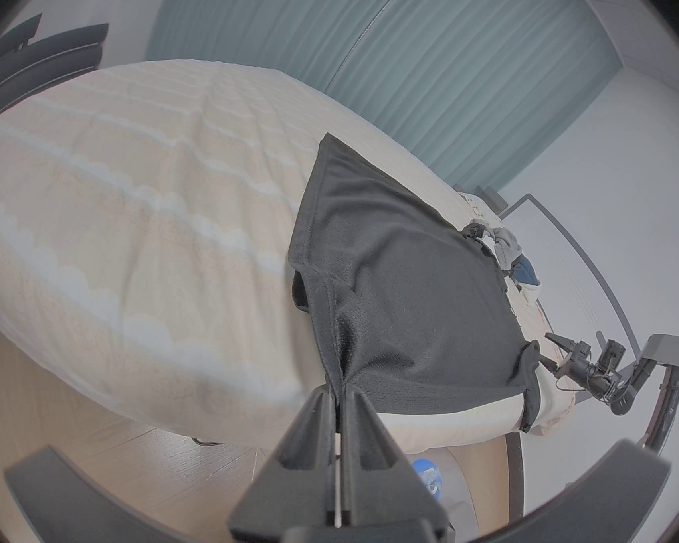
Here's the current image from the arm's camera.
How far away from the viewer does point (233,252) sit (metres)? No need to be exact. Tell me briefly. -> The camera is 0.13 metres from point (233,252).
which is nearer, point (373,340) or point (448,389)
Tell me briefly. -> The nearer one is point (373,340).
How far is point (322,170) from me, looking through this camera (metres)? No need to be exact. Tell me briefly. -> It's roughly 0.26 metres from the lens.
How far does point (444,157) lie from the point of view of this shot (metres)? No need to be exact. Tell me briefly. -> Roughly 1.48 metres.
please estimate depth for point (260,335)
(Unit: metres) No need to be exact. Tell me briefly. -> Estimated at 0.11 metres.
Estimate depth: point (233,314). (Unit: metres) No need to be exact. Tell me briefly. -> Somewhere near 0.10 metres.
